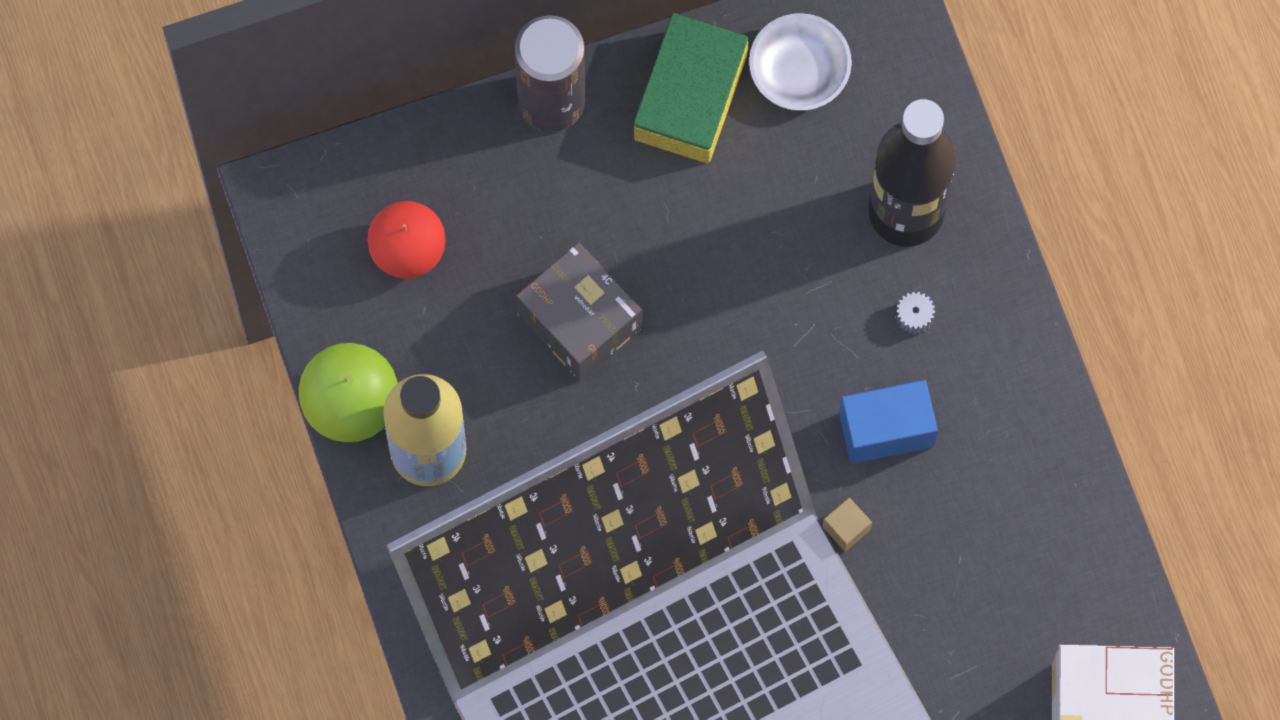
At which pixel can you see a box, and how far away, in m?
(888,421), 3.852 m

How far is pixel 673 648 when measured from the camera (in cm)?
384.2

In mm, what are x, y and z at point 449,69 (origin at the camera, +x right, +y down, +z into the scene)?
(-153, -233, 4024)

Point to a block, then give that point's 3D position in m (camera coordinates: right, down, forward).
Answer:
(847,524), at (0.159, 0.126, 3.855)

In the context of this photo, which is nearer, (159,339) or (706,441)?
(706,441)

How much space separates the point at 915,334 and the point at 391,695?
0.768 meters

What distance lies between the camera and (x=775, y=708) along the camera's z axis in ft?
12.568

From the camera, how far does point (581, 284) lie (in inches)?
152.63

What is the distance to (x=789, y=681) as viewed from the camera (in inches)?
151.04

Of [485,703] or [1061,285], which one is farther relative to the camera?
[1061,285]

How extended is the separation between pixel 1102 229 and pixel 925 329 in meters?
0.706

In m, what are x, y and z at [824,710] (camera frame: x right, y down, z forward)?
(0.141, 0.267, 3.830)

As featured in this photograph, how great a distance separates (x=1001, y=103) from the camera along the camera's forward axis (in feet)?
15.150

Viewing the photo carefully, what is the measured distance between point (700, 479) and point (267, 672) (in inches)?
31.76

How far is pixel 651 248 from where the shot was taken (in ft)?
12.928

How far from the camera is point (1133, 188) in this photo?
4596 mm

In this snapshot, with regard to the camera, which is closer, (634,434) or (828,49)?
(634,434)

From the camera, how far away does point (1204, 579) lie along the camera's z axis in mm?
4499

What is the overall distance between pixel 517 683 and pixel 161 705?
2.343 ft
